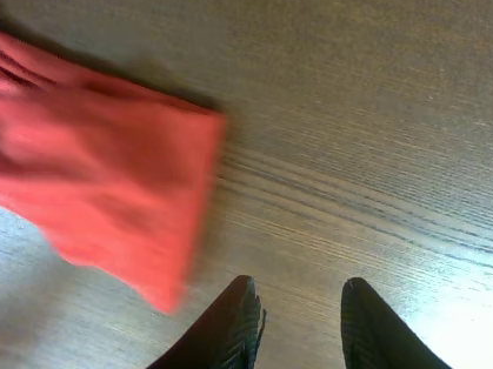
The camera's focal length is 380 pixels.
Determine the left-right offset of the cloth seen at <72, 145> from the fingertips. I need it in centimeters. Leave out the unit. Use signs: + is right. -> -17.4
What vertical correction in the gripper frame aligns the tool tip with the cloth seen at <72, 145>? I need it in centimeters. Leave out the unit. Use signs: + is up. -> -4.2
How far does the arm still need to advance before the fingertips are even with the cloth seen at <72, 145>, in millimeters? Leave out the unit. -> 195
